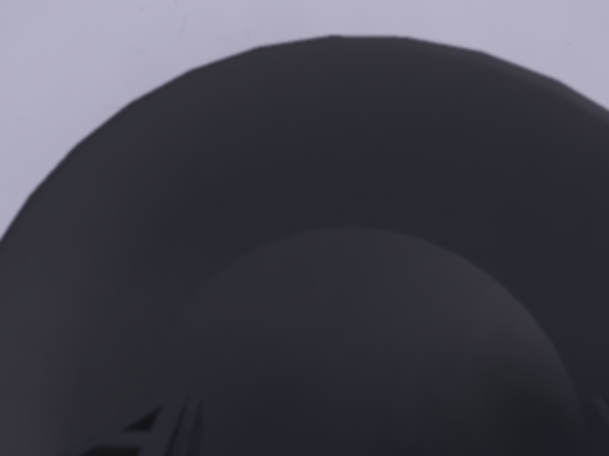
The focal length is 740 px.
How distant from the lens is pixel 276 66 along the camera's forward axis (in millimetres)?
166

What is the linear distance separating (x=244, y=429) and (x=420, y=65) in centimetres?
9.7

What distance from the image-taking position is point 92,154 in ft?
0.576

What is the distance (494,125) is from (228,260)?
0.073 meters

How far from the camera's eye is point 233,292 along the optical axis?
186 mm

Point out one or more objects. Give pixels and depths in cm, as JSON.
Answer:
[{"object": "plate", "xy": [365, 303], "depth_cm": 17.8}]

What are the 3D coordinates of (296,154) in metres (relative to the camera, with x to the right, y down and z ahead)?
(-0.002, -0.018, 0.176)

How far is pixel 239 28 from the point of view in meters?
0.195

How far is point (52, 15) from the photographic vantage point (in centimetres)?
20.8

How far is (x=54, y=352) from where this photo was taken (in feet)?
0.609

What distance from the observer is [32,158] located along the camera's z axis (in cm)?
20.7

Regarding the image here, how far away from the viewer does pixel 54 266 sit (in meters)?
0.182

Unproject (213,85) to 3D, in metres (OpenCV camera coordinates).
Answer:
(-0.021, -0.033, 0.170)

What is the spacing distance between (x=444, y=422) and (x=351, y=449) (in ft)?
0.076
